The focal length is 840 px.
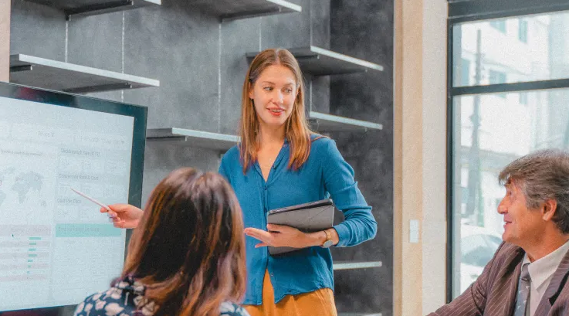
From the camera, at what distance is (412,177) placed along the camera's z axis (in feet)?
14.8

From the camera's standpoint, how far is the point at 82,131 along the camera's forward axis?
2289 millimetres

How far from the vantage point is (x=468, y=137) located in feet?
15.5

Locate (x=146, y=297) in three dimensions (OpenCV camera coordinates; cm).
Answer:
(-20, 20, 117)

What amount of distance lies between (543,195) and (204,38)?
86.3 inches

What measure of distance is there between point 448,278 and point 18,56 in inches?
118

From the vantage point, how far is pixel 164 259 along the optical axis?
3.93ft

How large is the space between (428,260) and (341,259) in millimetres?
474

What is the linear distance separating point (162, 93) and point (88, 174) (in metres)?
1.30

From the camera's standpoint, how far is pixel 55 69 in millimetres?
2578

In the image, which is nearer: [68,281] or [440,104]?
[68,281]

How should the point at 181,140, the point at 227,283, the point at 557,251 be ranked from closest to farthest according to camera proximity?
1. the point at 227,283
2. the point at 557,251
3. the point at 181,140

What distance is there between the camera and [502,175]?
6.65 ft

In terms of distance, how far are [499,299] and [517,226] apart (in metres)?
0.19

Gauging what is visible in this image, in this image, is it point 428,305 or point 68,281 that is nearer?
point 68,281

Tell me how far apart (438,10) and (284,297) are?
2.63 metres

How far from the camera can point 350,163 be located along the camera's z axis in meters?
4.69

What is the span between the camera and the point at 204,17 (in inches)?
149

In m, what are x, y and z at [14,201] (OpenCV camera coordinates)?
(-0.68, 0.11, 2.10)

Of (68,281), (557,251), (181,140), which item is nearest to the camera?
(557,251)

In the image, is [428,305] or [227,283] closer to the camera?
[227,283]

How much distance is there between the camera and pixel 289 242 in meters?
2.41

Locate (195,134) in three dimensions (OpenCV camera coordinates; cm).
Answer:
(-33, -9, 314)
